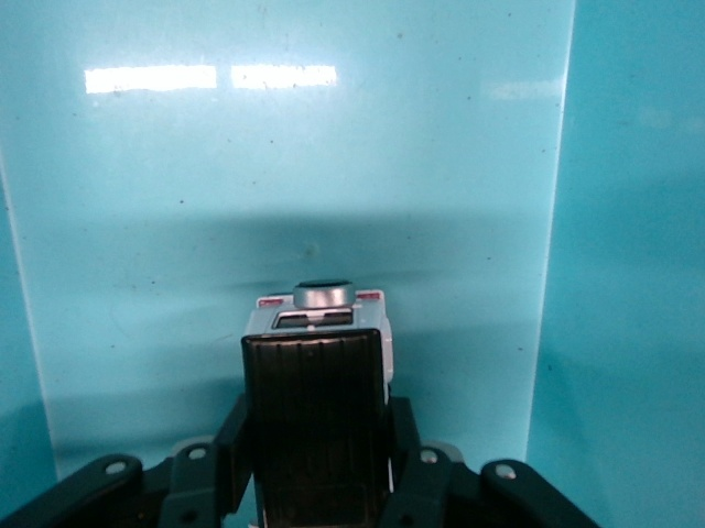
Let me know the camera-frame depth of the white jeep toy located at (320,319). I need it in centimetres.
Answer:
It's 14.5 centimetres away.
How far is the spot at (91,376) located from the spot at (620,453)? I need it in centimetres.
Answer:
Best guess: 21.0 centimetres.
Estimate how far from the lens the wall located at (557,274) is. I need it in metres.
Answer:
Depth: 0.189 metres.
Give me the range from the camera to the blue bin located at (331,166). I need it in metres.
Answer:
The camera is 0.171 metres from the blue bin located at (331,166).
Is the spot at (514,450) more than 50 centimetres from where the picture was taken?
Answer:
no
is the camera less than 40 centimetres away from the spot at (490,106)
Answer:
yes
